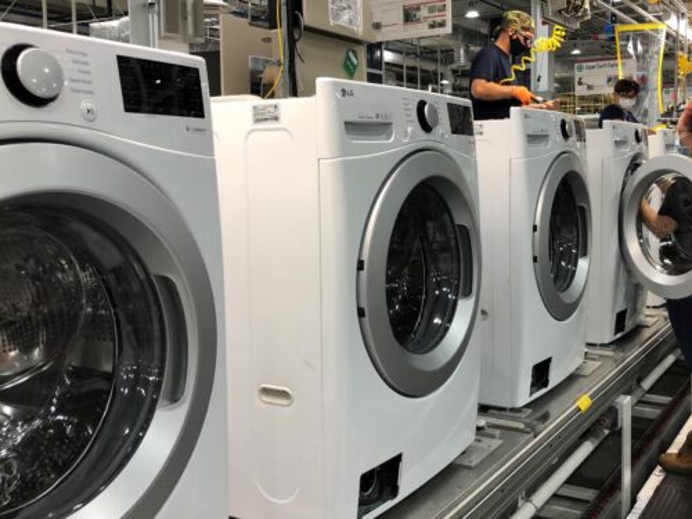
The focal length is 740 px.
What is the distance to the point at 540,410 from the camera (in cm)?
264

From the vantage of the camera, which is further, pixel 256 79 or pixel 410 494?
pixel 256 79

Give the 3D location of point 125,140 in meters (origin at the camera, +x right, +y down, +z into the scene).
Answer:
(-0.35, -0.19, 1.18)

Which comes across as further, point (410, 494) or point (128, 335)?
point (410, 494)

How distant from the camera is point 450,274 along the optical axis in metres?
2.21

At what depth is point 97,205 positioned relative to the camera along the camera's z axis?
1.13 meters

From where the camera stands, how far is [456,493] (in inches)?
78.8

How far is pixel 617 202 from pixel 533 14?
263 centimetres

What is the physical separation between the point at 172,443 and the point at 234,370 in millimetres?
569

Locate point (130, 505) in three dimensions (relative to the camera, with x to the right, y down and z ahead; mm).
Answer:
(-346, 396, 1201)

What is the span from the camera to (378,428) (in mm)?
1788

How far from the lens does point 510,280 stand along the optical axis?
8.40ft

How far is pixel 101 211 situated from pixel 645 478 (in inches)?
121

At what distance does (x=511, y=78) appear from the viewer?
11.0 feet

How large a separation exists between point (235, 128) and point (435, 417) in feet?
3.06

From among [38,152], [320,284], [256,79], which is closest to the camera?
[38,152]

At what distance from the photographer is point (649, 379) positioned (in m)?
3.80

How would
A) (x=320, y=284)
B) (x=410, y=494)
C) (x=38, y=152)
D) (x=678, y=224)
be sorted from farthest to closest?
(x=678, y=224) > (x=410, y=494) > (x=320, y=284) > (x=38, y=152)

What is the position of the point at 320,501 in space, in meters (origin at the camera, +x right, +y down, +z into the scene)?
(-0.06, 0.56, 1.71)

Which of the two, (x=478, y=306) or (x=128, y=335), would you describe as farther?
(x=478, y=306)

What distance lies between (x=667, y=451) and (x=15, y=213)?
348 cm

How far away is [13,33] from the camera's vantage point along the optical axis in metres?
1.04

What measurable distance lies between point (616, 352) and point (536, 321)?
1.09 m
